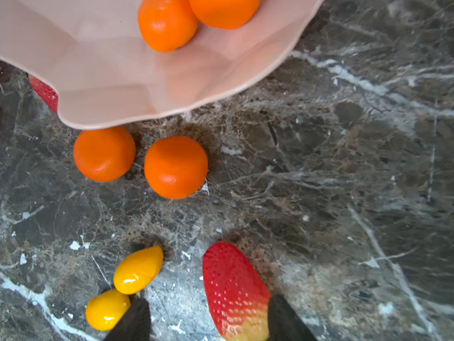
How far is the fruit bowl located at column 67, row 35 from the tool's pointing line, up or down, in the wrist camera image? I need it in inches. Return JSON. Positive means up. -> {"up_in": 4.2}
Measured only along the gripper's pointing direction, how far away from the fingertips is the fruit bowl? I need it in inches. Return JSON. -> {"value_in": 5.3}
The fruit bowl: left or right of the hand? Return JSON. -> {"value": "left"}
